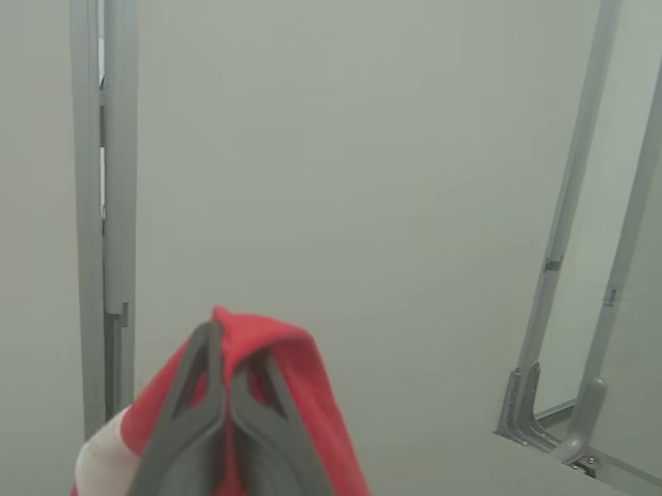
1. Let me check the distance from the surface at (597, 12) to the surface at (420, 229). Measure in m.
Just about 0.592 m.
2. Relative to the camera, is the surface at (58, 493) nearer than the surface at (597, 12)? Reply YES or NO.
YES
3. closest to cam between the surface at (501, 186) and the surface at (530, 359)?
The nearer one is the surface at (501, 186).
